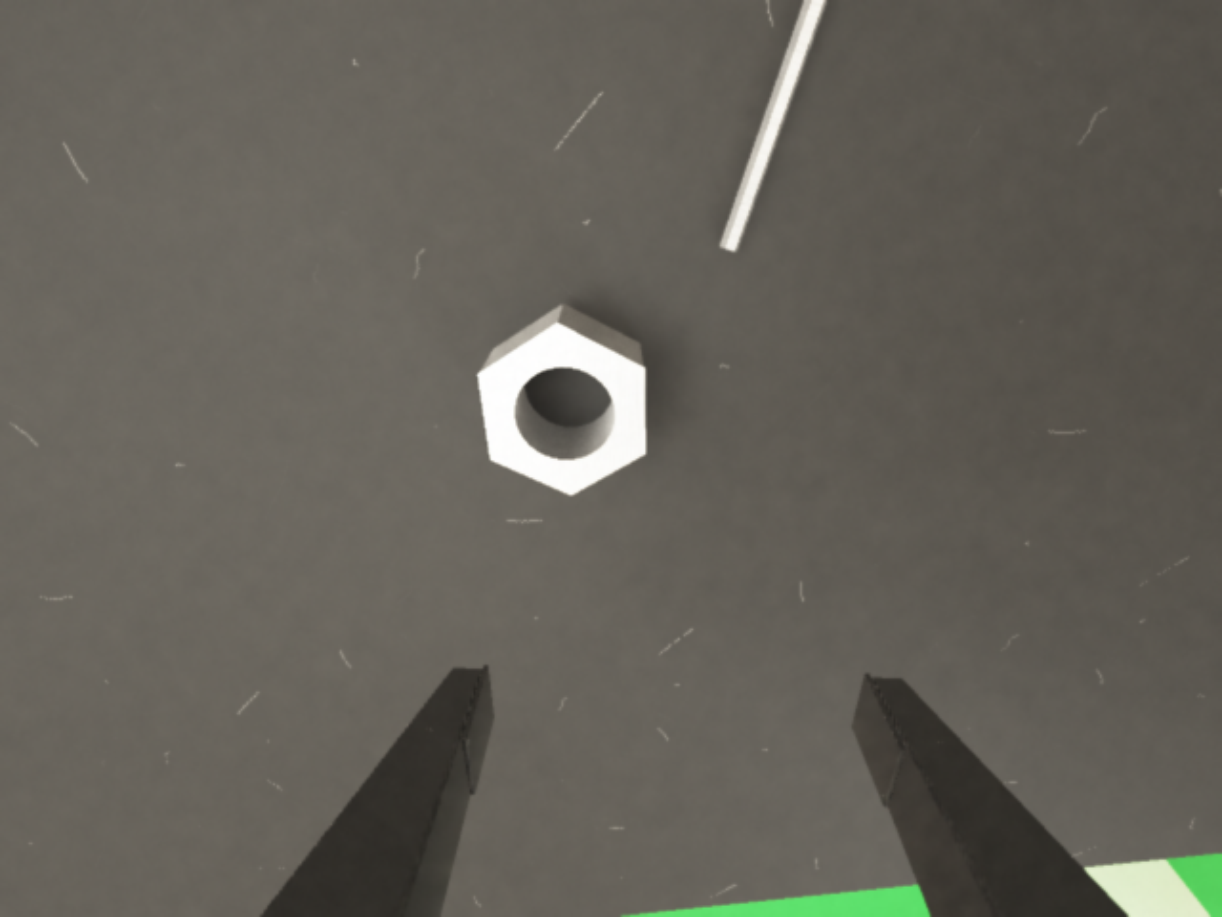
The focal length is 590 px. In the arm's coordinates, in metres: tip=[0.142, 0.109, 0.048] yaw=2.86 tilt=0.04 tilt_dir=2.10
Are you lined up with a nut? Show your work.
Nut: pixel (547, 440)
Going straight down, the gripper lands at: (651, 514)
Error right in the picture ≈ -0.029 m
Error up in the picture ≈ 0.030 m
Picture right, in the arm's axes = (cos(yaw), sin(yaw)) = (cos(2.86), sin(2.86)) = (-0.961, 0.278)
Picture up, in the arm's axes = (-sin(yaw), cos(yaw)) = (-0.278, -0.961)
Move = error right × picture right + error up × picture up = -0.029 × (-0.961, 0.278) + 0.030 × (-0.278, -0.961) = (0.020, -0.037) m
Target = tip + move = (0.142, 0.109) + (0.020, -0.037) = (0.162, 0.072) m
Distance to move = √(0.020² + (-0.037)²) = 0.042 m
Lined up (within 0.02 m)? 0.042 ≥ 0.02, so no
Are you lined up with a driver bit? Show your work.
Driver bit: pixel (772, 121)
Going straight down, the gripper lands at: (651, 514)
Error right in the picture ≈ 0.022 m
Error up in the picture ≈ 0.103 m
Picture right, in the arm's axes = (cos(yaw), sin(yaw)) = (cos(2.86), sin(2.86)) = (-0.961, 0.278)
Picture up, in the arm's axes = (-sin(yaw), cos(yaw)) = (-0.278, -0.961)
Move = error right × picture right + error up × picture up = 0.022 × (-0.961, 0.278) + 0.103 × (-0.278, -0.961) = (-0.050, -0.093) m
Target = tip + move = (0.142, 0.109) + (-0.050, -0.093) = (0.092, 0.016) m
Distance to move = √((-0.050)² + (-0.093)²) = 0.106 m
Lined up (within 0.02 m)? 0.106 ≥ 0.02, so no
